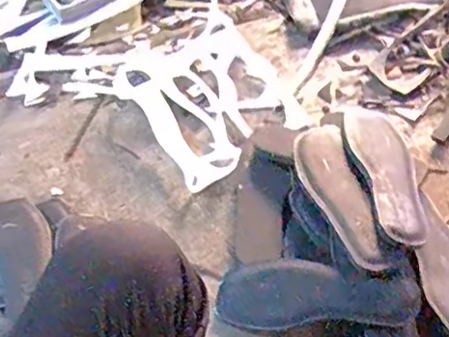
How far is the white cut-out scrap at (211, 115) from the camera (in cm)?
96.1
